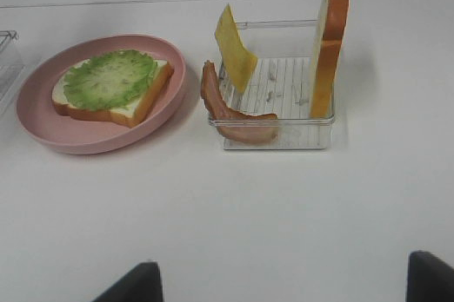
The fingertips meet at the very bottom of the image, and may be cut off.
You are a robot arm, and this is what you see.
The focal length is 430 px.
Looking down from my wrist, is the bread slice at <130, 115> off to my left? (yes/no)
Yes

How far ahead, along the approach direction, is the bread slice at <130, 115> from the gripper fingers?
The bread slice at <130, 115> is 38.3 cm ahead.

